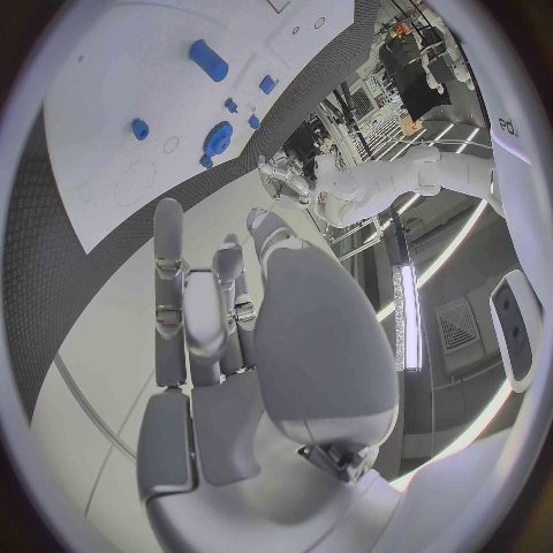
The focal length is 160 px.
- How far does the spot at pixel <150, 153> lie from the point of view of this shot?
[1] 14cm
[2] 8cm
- 1
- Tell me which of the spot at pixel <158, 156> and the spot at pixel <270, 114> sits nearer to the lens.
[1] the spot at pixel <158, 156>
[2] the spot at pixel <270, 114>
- 1
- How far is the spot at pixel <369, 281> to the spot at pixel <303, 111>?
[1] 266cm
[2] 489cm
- 1
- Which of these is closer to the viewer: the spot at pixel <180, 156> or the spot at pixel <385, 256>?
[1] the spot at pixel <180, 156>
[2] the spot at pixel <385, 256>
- 1
